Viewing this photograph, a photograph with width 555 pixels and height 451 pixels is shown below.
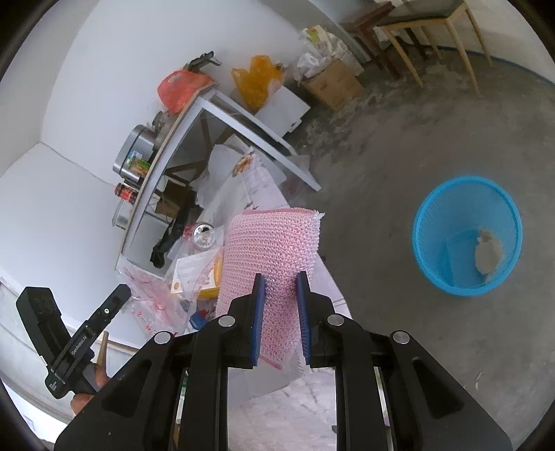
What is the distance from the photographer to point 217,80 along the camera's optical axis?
4.908ft

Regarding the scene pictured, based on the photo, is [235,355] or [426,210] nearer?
[235,355]

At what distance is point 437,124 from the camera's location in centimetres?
61.8

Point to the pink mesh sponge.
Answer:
[271,250]

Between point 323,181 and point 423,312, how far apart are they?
755 millimetres

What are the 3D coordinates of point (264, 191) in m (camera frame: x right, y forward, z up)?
(-0.037, 0.402, 0.072)

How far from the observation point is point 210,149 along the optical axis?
1612 mm

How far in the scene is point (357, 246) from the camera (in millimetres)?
728

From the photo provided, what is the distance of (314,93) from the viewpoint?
1156 mm

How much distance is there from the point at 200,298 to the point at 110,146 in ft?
7.33

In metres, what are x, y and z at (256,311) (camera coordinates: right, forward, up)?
(-0.012, 0.088, -0.036)

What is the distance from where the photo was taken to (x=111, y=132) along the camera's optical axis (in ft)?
4.71

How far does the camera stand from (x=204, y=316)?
33.0 cm

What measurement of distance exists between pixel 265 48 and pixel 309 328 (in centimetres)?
211.2

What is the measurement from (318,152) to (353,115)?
1.016 feet

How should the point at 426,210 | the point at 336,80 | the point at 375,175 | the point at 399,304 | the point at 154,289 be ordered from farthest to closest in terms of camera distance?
the point at 336,80 > the point at 375,175 > the point at 399,304 > the point at 426,210 > the point at 154,289

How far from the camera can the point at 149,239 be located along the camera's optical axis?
1.46m

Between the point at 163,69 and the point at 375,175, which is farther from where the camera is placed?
the point at 163,69
